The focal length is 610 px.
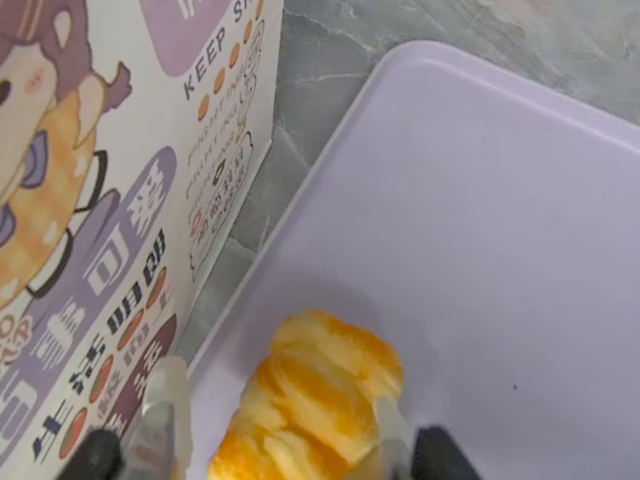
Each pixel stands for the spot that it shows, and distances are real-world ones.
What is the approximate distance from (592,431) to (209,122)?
21.4 cm

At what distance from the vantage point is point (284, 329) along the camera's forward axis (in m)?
0.268

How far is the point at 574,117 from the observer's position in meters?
0.375

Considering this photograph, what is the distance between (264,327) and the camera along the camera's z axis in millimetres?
311

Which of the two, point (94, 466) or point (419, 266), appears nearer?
point (94, 466)

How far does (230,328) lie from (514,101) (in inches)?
8.39

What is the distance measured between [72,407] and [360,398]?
0.364 feet

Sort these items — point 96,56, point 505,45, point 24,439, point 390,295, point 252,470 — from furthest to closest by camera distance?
1. point 505,45
2. point 390,295
3. point 252,470
4. point 24,439
5. point 96,56

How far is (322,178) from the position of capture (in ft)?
1.142

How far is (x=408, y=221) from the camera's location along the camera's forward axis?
0.342 m

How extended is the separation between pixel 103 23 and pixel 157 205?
0.087 meters

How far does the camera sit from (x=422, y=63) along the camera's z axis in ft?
1.271

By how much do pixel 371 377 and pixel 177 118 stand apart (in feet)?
0.436

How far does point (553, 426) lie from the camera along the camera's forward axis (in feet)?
1.002

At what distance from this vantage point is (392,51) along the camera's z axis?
1.240ft

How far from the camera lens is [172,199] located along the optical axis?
214mm

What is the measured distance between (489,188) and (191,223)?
0.182 meters

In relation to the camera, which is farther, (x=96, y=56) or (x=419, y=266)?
(x=419, y=266)

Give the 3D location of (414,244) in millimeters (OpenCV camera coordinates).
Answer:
(48, -1, 337)

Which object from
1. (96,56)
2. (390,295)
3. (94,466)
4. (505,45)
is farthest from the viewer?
(505,45)

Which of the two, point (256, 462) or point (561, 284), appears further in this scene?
point (561, 284)

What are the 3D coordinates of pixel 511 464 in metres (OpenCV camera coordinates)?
(0.079, 0.086, 0.298)

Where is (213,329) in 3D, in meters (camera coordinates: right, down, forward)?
(-0.052, 0.038, 0.304)
